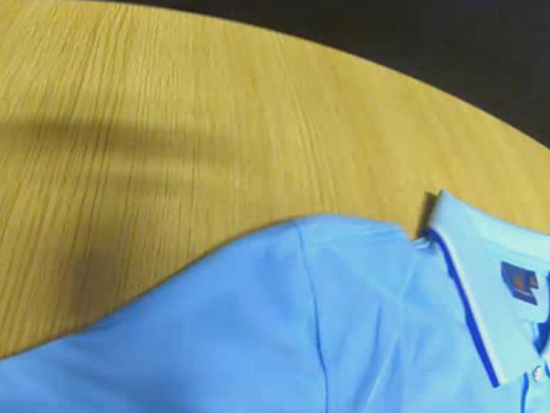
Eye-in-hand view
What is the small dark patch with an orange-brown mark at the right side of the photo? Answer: It is a label inside the garment's collar.
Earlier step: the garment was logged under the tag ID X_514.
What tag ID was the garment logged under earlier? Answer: X_514
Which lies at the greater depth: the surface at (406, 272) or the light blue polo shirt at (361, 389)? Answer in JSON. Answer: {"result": "surface at (406, 272)"}
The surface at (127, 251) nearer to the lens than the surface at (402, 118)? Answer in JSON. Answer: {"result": true}
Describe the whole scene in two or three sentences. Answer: A light blue polo shirt lies on a wooden table with a curved edge. Its collar has a darker blue stripe and a dark label is visible inside the neck. The area beyond the table is very dark.
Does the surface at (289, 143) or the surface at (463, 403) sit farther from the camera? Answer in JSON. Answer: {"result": "surface at (289, 143)"}
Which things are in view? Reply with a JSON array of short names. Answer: ["polo shirt", "wooden table", "collar label", "button"]
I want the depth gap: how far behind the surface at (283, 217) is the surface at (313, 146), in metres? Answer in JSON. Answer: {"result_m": 0.043}
